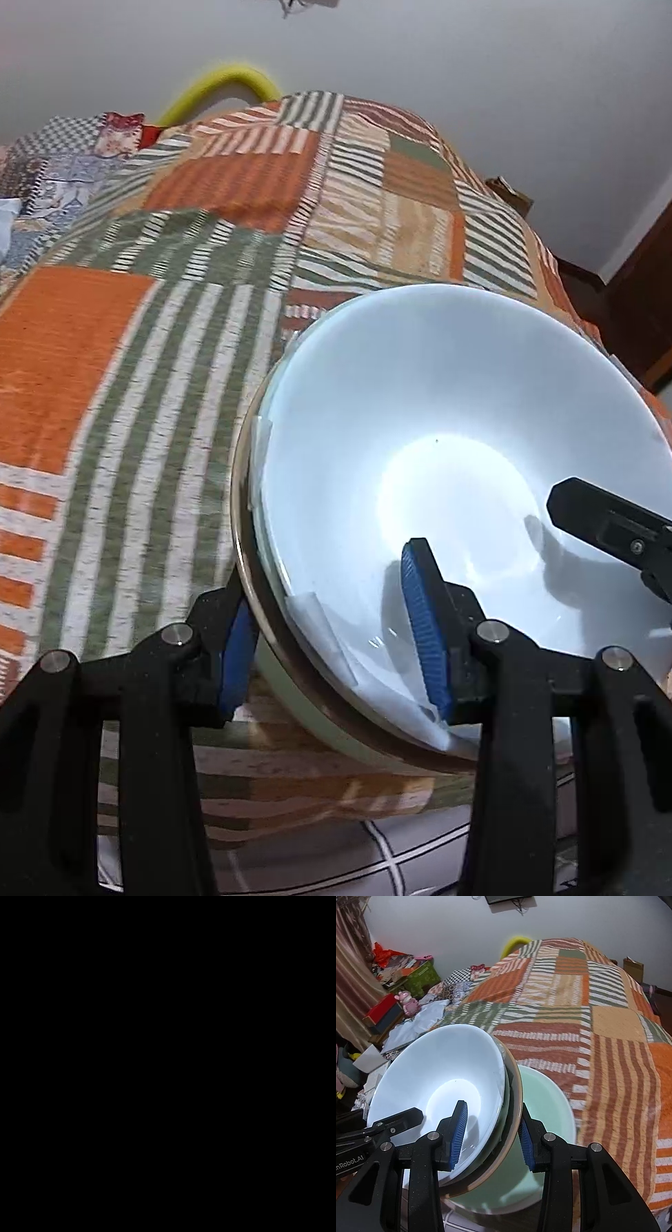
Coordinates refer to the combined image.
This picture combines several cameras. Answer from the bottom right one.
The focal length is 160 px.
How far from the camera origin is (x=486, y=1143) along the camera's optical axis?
8.0 centimetres

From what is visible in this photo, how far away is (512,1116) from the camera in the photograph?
9.4cm

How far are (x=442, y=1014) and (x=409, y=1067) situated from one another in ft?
2.298

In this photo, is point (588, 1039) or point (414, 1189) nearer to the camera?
point (414, 1189)

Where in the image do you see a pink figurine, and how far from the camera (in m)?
[408, 1000], 0.896 m

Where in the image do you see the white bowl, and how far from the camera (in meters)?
(442, 1077), 0.163 meters

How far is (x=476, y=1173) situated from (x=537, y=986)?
1.531 feet

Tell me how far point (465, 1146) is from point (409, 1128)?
0.199 feet

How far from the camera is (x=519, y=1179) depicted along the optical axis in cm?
13.1

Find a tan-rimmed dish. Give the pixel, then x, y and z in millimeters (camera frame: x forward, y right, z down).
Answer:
(515, 1092), at (102, 8, 18)

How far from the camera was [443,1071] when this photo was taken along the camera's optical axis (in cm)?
16.1

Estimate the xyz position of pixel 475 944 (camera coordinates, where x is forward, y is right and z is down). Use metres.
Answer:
(1.268, -0.255, -1.215)

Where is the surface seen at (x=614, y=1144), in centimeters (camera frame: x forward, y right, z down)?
(13.5, 13.2, 9.1)

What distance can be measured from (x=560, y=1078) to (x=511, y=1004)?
0.278m

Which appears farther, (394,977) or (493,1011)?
(394,977)

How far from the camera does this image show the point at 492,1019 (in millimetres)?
366

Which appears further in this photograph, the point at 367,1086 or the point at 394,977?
the point at 394,977

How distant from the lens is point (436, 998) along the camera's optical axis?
102.4 centimetres

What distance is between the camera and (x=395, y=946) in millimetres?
1217

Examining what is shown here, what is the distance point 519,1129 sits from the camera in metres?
0.099

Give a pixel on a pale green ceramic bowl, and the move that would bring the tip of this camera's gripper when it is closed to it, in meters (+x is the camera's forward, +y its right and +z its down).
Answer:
[548, 1103], offset (0.049, 0.063, 0.005)
